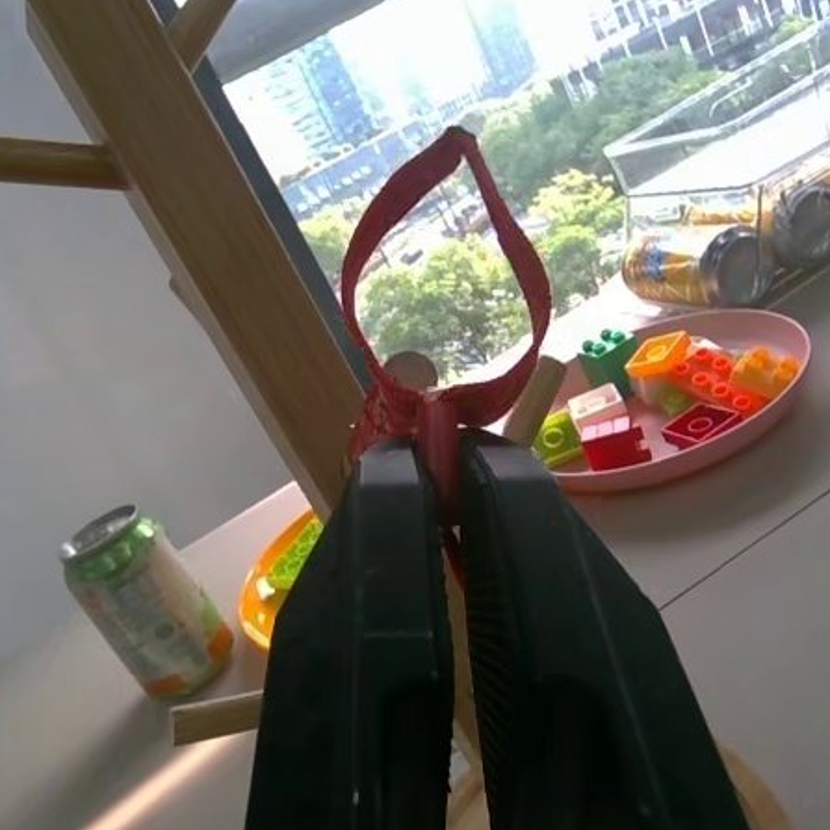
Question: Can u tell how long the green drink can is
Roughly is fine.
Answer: 5 inches.

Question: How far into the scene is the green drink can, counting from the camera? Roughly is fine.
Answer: 17 inches.

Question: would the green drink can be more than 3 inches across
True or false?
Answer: False.

